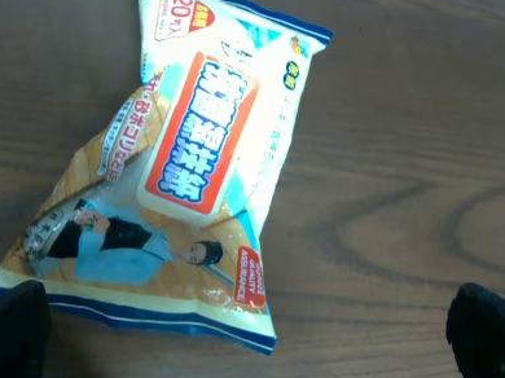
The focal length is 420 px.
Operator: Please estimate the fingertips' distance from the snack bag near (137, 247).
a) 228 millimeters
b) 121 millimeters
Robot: b
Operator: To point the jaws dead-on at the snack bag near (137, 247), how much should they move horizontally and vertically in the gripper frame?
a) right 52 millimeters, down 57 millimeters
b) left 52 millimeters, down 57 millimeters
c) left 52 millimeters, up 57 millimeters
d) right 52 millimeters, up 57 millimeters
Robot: b
